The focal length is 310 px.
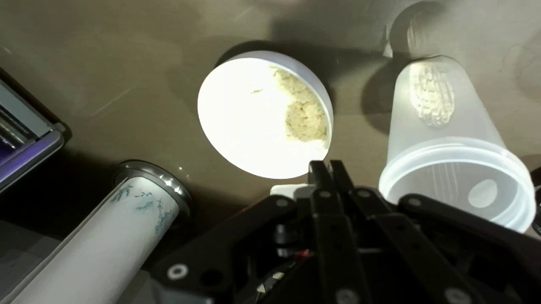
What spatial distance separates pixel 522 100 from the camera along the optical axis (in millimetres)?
323

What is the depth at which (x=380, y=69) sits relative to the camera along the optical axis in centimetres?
34.7

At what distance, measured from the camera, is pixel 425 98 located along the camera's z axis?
0.26 metres

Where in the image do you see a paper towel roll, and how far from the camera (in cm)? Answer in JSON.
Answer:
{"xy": [110, 240], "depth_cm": 49.8}

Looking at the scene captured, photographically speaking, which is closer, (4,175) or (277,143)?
(277,143)

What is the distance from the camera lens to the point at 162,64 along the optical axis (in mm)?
436

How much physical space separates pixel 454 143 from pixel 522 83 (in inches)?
7.78

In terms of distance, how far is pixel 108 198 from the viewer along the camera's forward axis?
0.55 m

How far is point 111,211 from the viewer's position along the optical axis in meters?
0.53

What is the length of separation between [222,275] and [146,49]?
417mm

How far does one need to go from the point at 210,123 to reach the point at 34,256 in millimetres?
591

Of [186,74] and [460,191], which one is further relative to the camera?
[186,74]

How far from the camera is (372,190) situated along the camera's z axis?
0.434 ft

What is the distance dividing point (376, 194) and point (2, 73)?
2.278 ft

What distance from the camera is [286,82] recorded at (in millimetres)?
332

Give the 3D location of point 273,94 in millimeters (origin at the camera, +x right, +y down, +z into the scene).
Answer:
(1, -64, 338)

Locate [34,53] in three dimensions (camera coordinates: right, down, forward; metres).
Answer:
(-0.383, -0.160, 0.499)

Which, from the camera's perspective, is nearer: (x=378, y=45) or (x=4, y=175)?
(x=378, y=45)
